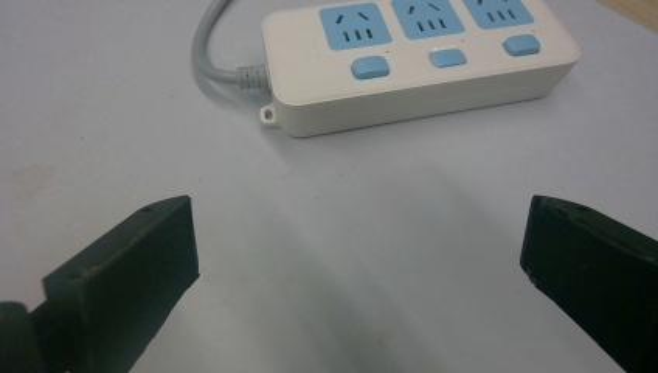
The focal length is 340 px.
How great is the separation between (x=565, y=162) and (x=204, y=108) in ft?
0.669

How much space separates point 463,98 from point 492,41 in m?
0.035

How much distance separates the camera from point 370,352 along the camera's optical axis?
0.456 feet

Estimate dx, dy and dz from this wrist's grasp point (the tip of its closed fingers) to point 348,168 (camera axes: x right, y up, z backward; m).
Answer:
(0.002, 0.016, -0.065)

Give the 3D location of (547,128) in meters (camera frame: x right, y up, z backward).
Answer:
(0.125, 0.033, -0.192)

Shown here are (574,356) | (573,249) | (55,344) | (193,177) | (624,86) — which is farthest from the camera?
(624,86)

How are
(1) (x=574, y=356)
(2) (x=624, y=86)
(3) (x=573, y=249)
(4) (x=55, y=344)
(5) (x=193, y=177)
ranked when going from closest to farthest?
(4) (x=55, y=344), (3) (x=573, y=249), (1) (x=574, y=356), (5) (x=193, y=177), (2) (x=624, y=86)

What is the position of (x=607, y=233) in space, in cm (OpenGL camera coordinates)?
(5.9, -1.0, -7.0)

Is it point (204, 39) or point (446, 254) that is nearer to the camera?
point (446, 254)

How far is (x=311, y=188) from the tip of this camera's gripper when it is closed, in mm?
63

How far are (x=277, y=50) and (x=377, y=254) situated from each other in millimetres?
116

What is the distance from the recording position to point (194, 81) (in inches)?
8.03

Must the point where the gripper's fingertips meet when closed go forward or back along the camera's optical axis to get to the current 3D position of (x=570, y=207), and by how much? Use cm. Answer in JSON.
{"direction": "back", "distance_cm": 3.2}

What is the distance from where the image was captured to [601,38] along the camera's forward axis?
22.6 cm

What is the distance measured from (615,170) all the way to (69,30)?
34.4cm

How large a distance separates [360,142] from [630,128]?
0.515 feet

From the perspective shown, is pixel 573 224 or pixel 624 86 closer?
pixel 573 224

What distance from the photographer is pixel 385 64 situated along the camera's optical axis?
6.68 inches

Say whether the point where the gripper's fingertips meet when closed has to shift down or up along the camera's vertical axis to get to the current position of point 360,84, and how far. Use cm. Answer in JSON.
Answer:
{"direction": "up", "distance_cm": 5.7}

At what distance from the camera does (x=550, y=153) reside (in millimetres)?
184

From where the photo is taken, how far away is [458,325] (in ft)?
0.473

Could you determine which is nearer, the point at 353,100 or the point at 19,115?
the point at 353,100

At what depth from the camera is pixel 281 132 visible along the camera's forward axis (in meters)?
0.187

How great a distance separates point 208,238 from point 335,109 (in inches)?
3.46

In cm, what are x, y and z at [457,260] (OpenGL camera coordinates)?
(6.0, -3.5, -15.7)

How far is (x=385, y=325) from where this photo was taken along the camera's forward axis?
144 millimetres

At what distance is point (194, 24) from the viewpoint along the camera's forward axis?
22.7 centimetres
